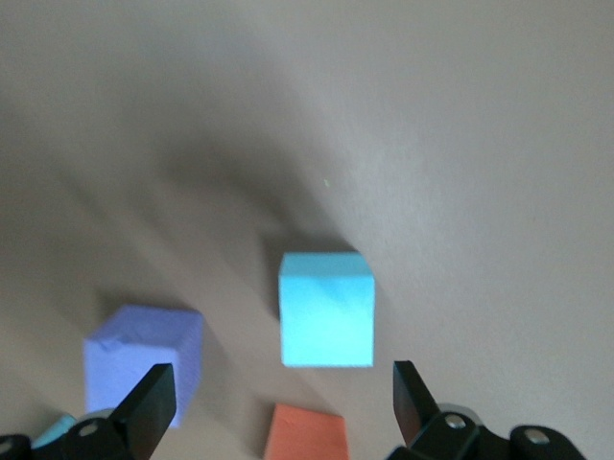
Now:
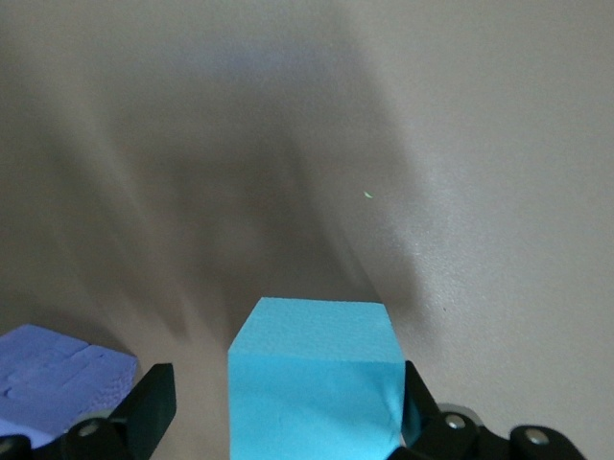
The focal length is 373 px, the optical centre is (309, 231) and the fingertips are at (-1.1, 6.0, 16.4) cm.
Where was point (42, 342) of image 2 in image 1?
[140, 313]
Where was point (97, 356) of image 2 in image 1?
[177, 317]
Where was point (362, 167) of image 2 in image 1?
[320, 168]
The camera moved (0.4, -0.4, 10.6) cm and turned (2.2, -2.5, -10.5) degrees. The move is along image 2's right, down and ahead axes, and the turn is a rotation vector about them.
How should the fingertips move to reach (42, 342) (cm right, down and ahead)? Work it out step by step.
Same point in image 1: (140, 313)
Lens distortion: small
Without the rotation = (140, 313) rotated by (-2.2, 2.5, 10.5) degrees = (145, 296)
Disparity in x = 145 − 42 = 103 px
Pixels from centre = 145 − 309 = -164 px
Depth = (focal length × move right − pixels from centre × move ahead) ÷ disparity = (373 × 0.4 − (-164) × 10.6) ÷ 103 = (149.2 − (-1738.4)) ÷ 103 = 1887.6 ÷ 103 = 18.3 cm
Right of the camera ≈ -13.3 cm
Down from the camera ≈ 5.5 cm
Offset = (right, down, depth) − fingertips = (-13.3, 5.5, 18.3) − (-1.1, 6.0, 16.4) = (-12.2, -0.5, 1.9) cm
Between the fingers? no
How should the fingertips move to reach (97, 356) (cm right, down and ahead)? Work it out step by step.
Same point in image 1: (177, 317)
Lens distortion: small
Without the rotation = (177, 317) rotated by (-2.2, 2.5, 10.5) degrees = (179, 307)
Disparity in x = 179 − 97 = 82 px
Pixels from centre = 179 − 309 = -130 px
Depth = (focal length × move right − pixels from centre × move ahead) ÷ disparity = (373 × 0.4 − (-130) × 10.6) ÷ 82 = (149.2 − (-1378)) ÷ 82 = 1527.2 ÷ 82 = 18.6 cm
Right of the camera ≈ -10.7 cm
Down from the camera ≈ 6.4 cm
Offset = (right, down, depth) − fingertips = (-10.7, 6.4, 18.6) − (-1.1, 6.0, 16.4) = (-9.6, 0.4, 2.2) cm
Between the fingers? no
